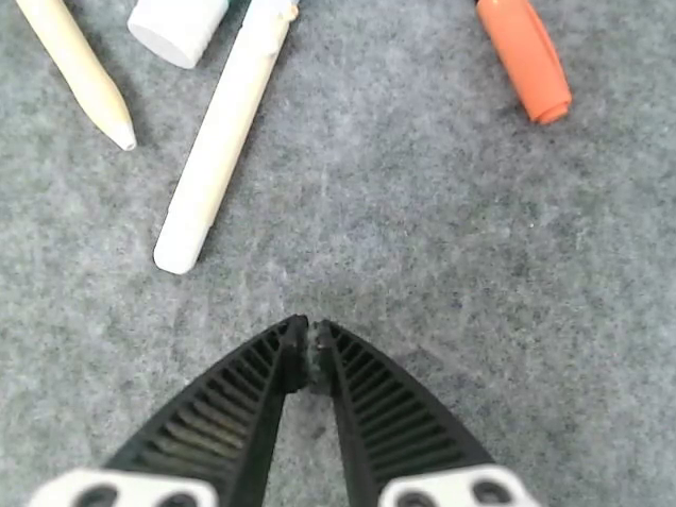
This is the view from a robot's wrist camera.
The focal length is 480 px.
> What's the z-distance of the cream pen located at column 217, row 147 from the camera, in mm? Roughly is fine.
135
> Depth of pixel column 621, row 326 from the viewer, in mm? Roughly is fine.
139
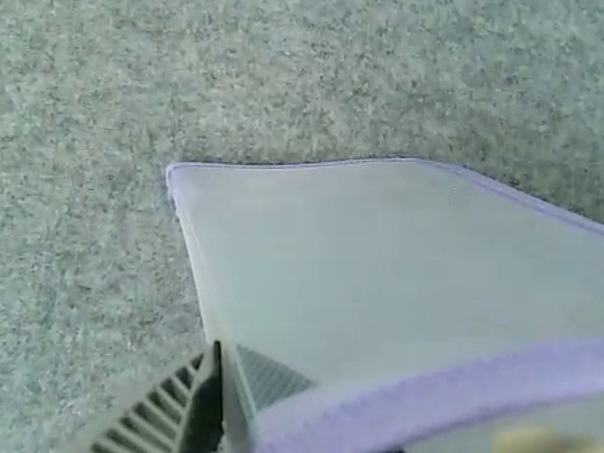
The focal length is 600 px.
> What's the z-distance of pixel column 78, row 217 from the camera, in mm? Roughly is fine.
269
> Depth of pixel column 35, row 355 from the viewer, in mm? Roughly is fine.
256
